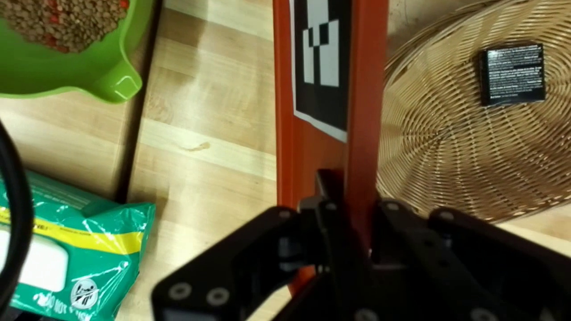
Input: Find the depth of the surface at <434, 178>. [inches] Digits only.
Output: 12.2
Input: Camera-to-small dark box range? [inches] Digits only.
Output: 10.7
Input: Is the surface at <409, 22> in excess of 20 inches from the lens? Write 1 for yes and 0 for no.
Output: 0
